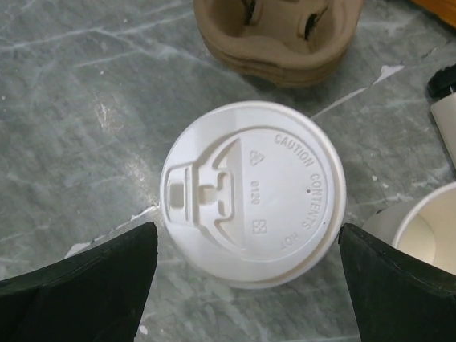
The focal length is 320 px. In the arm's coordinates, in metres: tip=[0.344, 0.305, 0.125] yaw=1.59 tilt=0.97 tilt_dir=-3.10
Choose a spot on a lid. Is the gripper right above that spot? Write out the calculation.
Lid: pixel (274, 197)
Spot straight below the gripper: (248, 230)
Gap right in the picture ≈ 0.011 m
Gap up in the picture ≈ 0.015 m
Picture right, in the arm's axes = (cos(yaw), sin(yaw)) = (cos(1.59), sin(1.59)) = (-0.019, 1.000)
Picture up, in the arm's axes = (-sin(yaw), cos(yaw)) = (-1.000, -0.019)
Move = gap right · picture right + gap up · picture up = 0.011 · (-0.019, 1.000) + 0.015 · (-1.000, -0.019) = (-0.015, 0.011) m
Goal = tip + move = (0.344, 0.305) + (-0.015, 0.011) = (0.329, 0.316) m
Distance to move = √((-0.015)² + 0.011²) = 0.019 m
Lined up (within 0.02 m)? 0.019 < 0.02, so yes
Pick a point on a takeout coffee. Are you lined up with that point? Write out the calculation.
Takeout coffee: pixel (254, 193)
Spot straight below the gripper: (248, 230)
Gap right in the picture ≈ 0.002 m
Gap up in the picture ≈ 0.017 m
Picture right, in the arm's axes = (cos(yaw), sin(yaw)) = (cos(1.59), sin(1.59)) = (-0.019, 1.000)
Picture up, in the arm's axes = (-sin(yaw), cos(yaw)) = (-1.000, -0.019)
Move = gap right · picture right + gap up · picture up = 0.002 · (-0.019, 1.000) + 0.017 · (-1.000, -0.019) = (-0.017, 0.002) m
Goal = tip + move = (0.344, 0.305) + (-0.017, 0.002) = (0.327, 0.307) m
Distance to move = √((-0.017)² + 0.002²) = 0.017 m
Lined up (within 0.02 m)? 0.017 < 0.02, so yes
